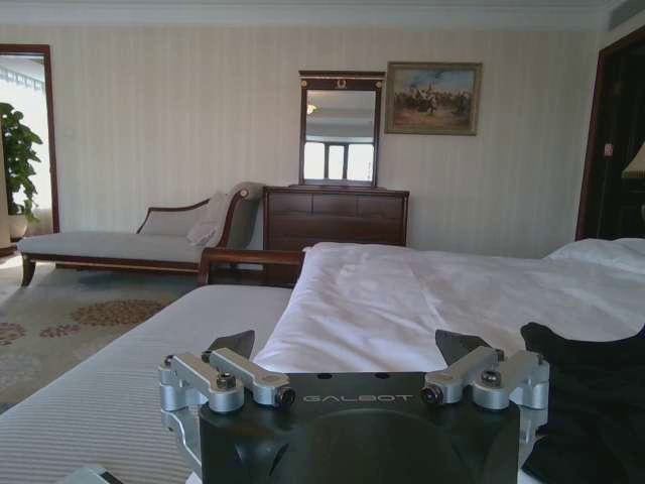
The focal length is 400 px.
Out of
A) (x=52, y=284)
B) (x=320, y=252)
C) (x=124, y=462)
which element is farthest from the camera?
(x=52, y=284)

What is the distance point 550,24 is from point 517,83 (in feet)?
1.72

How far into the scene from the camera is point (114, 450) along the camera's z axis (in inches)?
23.91

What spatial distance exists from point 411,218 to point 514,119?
1215 millimetres

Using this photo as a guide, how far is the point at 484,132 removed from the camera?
3445 millimetres

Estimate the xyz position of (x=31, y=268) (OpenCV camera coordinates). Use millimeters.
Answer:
(-2351, 169, 3175)

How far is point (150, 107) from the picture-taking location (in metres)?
3.61

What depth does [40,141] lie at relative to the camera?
4.41 metres

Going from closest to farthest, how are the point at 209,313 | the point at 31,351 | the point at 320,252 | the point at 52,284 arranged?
the point at 209,313
the point at 320,252
the point at 31,351
the point at 52,284

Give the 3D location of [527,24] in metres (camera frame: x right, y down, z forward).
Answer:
(1.712, -1.872, 3.302)

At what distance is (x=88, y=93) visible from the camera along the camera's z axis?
3626 millimetres

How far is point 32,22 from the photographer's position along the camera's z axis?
357.7cm

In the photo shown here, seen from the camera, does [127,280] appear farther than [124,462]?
Yes

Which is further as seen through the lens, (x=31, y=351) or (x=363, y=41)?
(x=363, y=41)

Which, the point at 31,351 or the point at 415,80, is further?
the point at 415,80

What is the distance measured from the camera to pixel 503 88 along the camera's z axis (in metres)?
3.38

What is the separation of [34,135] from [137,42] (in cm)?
193.7

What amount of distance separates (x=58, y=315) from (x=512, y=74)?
390.8 centimetres

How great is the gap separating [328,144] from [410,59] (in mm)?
1009

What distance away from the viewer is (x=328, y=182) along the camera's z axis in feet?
11.71

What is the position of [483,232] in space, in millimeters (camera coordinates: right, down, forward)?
(1433, -137, 3557)

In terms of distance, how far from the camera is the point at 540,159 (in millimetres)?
3441

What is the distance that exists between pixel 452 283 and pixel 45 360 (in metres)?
1.92
